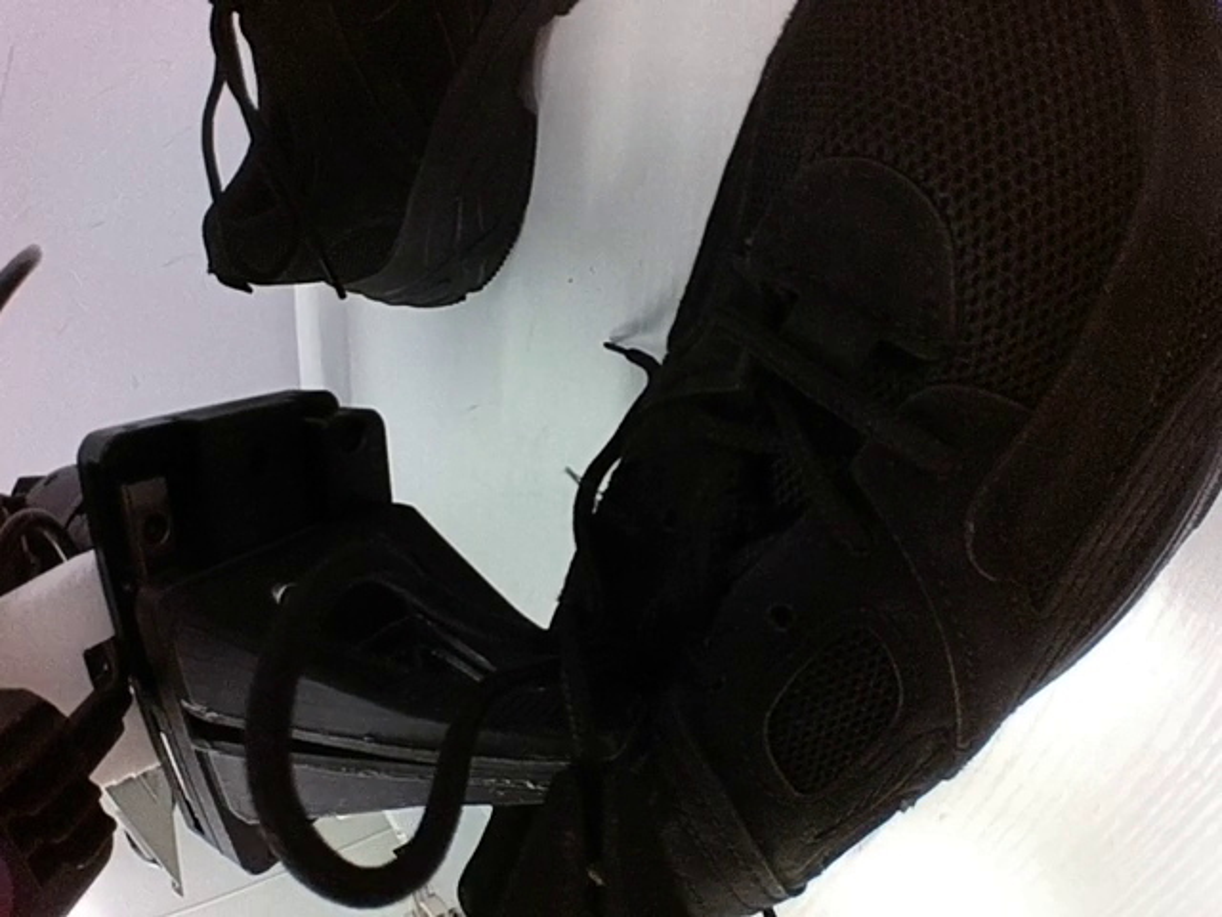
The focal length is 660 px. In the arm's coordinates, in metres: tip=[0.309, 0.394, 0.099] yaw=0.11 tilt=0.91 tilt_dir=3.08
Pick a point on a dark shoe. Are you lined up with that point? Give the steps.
Dark shoe: at (379, 186)
Spot straight below the gripper: (911, 582)
Error right in the picture ≈ -0.164 m
Error up in the picture ≈ 0.102 m
Picture right, in the arm's axes = (cos(yaw), sin(yaw)) = (cos(0.11), sin(0.11)) = (0.994, 0.110)
Picture up, in the arm's axes = (-sin(yaw), cos(yaw)) = (-0.110, 0.994)
Move = error right × picture right + error up × picture up = -0.164 × (0.994, 0.110) + 0.102 × (-0.110, 0.994) = (-0.174, 0.083) m
Goal = tip + move = (0.309, 0.394) + (-0.174, 0.083) = (0.135, 0.477) m
Length of the move = √((-0.174)² + 0.083²) = 0.193 m
Lined up (within 0.02 m)? 0.193 ≥ 0.02, so no
